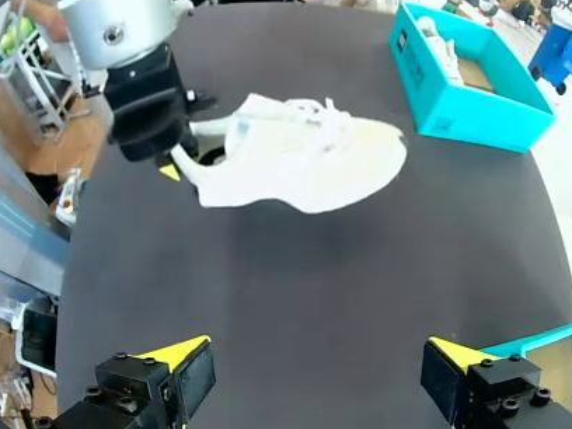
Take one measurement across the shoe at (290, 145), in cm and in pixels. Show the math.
Actual span ≈ 12.3 cm
Edge pixels: (287, 204), (293, 100)
Span in pixels = √((293 - 287)² + (204 - 100)²) = 104 px
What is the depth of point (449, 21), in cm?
58.6
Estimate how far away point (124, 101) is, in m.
0.21
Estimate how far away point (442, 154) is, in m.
0.53
